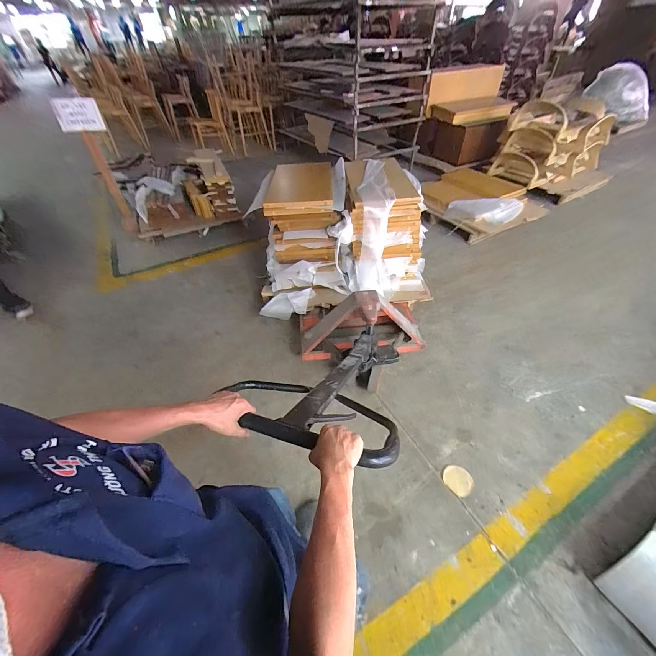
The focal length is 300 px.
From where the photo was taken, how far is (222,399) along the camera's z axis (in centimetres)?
56.1

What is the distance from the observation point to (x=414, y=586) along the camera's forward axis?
41.36 inches

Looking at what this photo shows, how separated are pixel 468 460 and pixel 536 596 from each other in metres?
0.463

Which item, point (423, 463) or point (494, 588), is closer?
point (494, 588)

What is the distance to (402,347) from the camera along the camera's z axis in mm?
1670

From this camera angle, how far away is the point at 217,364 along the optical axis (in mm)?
1839

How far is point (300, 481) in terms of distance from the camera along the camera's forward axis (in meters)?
1.319

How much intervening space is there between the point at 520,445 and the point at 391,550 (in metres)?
0.762

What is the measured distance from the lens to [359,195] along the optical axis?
1873mm

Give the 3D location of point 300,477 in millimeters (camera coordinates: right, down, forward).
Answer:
(-122, 658, 1329)

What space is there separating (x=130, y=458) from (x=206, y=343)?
1.841 metres

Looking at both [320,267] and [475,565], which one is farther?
[320,267]

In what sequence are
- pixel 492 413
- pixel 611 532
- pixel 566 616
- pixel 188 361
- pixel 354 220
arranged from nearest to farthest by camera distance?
pixel 566 616
pixel 611 532
pixel 492 413
pixel 354 220
pixel 188 361

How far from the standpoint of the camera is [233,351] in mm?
1907

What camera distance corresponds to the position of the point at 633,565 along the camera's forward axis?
3.185 feet

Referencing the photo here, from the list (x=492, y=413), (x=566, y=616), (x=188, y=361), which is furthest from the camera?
(x=188, y=361)

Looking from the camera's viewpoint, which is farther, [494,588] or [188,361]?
[188,361]

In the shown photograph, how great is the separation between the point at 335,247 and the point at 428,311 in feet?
2.647

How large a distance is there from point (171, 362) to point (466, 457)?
5.799 feet

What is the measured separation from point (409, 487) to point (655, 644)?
31.02 inches

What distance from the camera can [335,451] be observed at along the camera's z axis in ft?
1.527

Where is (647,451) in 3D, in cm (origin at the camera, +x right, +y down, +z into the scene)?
(146.1, 56.5, 137.9)

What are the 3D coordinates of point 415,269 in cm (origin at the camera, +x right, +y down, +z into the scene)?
(55.9, -37.5, 193.5)
